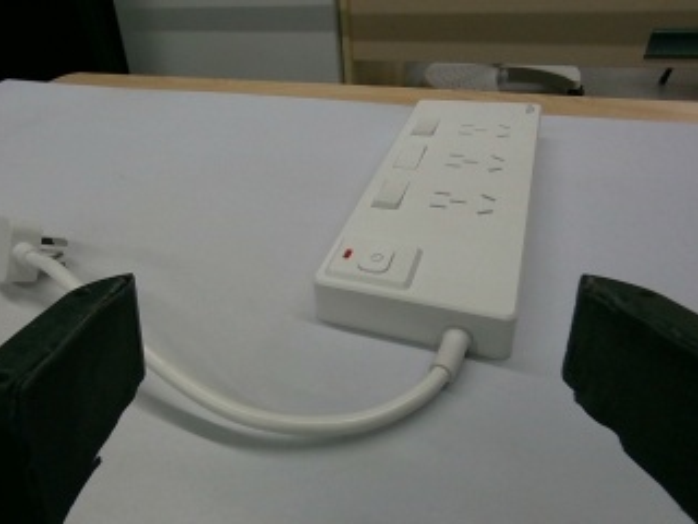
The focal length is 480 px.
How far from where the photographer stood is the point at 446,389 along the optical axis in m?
0.19

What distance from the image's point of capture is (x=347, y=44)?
4.849ft

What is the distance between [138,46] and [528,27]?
1.33 meters

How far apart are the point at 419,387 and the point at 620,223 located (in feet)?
0.53

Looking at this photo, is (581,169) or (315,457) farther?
(581,169)

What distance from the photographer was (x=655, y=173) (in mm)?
306

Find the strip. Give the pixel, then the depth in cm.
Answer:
[441,206], 24.9 cm

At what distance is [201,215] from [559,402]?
22.7cm

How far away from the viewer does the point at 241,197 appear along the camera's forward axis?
1.041 ft

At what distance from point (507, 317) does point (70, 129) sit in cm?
44.4

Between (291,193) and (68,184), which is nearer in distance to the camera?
(291,193)

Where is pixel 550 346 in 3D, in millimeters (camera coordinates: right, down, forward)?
(84, 35, 206)

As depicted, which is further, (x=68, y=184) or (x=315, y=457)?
(x=68, y=184)

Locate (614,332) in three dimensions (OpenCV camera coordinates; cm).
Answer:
(4.5, 1.2, 8.4)

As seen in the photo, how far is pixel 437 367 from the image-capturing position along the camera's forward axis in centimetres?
19.0

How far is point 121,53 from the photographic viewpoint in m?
1.51

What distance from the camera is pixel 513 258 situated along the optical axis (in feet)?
0.70

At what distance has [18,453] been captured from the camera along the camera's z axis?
57 millimetres
